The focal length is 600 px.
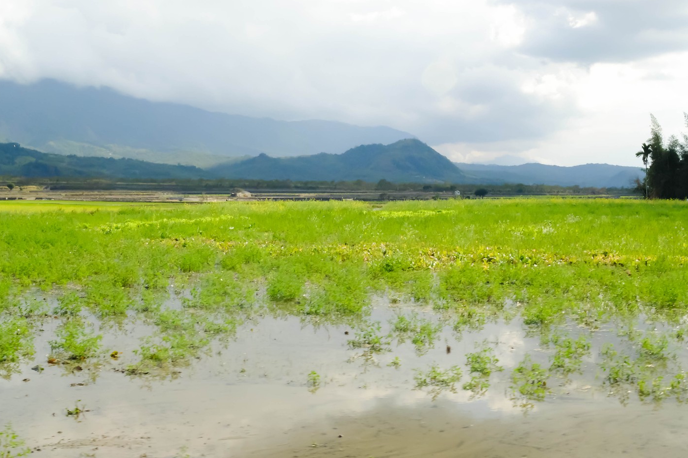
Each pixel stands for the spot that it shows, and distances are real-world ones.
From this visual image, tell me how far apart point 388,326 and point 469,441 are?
5.36 meters

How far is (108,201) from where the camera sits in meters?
75.9

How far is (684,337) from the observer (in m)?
11.3

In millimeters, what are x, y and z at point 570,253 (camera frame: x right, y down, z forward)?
(7927, 848, 20900)

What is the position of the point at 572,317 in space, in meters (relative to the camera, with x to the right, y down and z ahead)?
(4.85, 1.88, 12.80)

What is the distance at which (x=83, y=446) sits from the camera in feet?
23.4

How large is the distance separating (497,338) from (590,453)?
15.0ft

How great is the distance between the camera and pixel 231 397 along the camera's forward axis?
867cm

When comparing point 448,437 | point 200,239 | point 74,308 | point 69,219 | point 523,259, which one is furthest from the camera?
point 69,219

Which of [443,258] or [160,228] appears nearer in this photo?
[443,258]

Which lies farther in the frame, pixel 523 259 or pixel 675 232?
pixel 675 232

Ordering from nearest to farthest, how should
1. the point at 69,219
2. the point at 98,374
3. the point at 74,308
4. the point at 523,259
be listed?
the point at 98,374, the point at 74,308, the point at 523,259, the point at 69,219

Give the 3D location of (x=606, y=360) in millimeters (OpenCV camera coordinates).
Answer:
(4328, 2162, 9934)

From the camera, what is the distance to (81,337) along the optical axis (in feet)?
38.4

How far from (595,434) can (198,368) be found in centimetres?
600

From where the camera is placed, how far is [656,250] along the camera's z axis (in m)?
21.3

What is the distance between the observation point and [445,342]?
11249 mm

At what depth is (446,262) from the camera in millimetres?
19785

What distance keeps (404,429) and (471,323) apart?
211 inches

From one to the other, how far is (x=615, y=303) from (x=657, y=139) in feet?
240

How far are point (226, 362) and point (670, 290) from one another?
10248mm

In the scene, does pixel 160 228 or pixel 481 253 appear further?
pixel 160 228

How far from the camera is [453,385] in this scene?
8.98m
